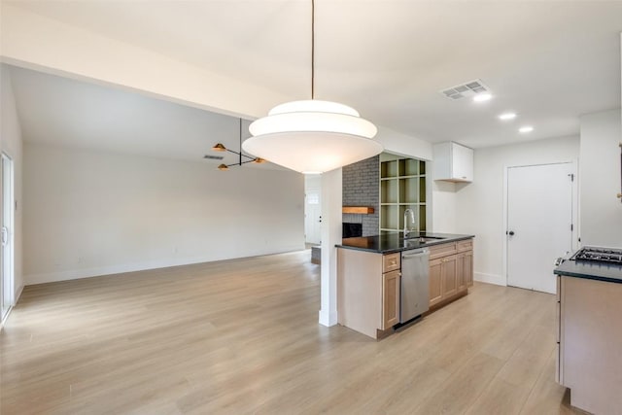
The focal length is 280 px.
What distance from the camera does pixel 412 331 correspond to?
10.4 ft

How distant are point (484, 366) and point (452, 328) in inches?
29.8

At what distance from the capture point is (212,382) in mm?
2260

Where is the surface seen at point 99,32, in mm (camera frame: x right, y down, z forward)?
(-1374, -1137, 1843)

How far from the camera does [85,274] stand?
5.57 m

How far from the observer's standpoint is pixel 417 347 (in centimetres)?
281

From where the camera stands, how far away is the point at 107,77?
1.88 metres

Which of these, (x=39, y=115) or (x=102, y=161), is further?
(x=102, y=161)

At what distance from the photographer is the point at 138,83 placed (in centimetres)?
201

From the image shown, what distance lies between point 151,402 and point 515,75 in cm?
386

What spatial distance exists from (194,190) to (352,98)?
535 cm

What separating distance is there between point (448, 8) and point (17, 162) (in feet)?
19.0

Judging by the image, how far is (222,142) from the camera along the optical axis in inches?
242

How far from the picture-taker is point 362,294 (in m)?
3.12

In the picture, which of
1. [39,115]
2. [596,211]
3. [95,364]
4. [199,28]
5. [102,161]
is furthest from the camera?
[102,161]

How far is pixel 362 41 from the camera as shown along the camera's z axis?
194 cm

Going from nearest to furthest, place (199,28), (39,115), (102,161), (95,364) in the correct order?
1. (199,28)
2. (95,364)
3. (39,115)
4. (102,161)

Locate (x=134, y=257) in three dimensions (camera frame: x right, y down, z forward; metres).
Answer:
(-3.83, 1.08, 6.16)

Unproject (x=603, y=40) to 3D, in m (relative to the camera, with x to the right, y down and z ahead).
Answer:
(1.98, -1.13, 1.92)

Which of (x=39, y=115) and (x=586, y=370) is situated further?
(x=39, y=115)

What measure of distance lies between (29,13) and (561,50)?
3454 millimetres

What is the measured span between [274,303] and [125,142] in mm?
4343

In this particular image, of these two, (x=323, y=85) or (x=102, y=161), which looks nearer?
(x=323, y=85)
